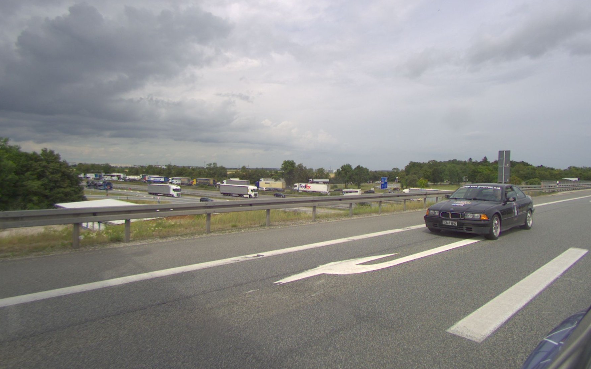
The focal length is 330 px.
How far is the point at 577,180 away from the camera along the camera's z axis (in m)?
48.3

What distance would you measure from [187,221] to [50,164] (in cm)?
8182

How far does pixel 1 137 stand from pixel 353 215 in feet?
294

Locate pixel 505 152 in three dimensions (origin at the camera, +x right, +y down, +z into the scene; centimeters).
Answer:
(1723, -256, 2758)

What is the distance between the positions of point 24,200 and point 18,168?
7202 millimetres

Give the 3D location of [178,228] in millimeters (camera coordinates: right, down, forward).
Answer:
(-3402, 1245, 9585)

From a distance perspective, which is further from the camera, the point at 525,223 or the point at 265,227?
the point at 525,223

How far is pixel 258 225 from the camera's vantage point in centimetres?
1019

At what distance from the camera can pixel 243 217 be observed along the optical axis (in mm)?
12689

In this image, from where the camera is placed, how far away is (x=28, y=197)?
69.3 meters

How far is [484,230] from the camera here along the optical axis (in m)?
8.15

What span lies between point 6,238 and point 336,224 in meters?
8.84

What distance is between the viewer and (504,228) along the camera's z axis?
856 centimetres

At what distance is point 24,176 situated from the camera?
70.9m

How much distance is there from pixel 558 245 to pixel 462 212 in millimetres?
1963

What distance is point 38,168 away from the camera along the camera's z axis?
71.7 meters

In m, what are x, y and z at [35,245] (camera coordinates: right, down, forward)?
(-5.65, 1.27, 7.11)

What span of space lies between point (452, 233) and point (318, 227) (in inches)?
138

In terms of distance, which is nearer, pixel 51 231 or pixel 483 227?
pixel 483 227

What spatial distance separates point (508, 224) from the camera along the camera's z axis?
8.67 meters

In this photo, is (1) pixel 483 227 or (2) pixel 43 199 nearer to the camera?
(1) pixel 483 227

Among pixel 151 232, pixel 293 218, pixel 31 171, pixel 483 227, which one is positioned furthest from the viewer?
pixel 31 171

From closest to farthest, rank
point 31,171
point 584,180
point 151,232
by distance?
point 151,232 < point 584,180 < point 31,171
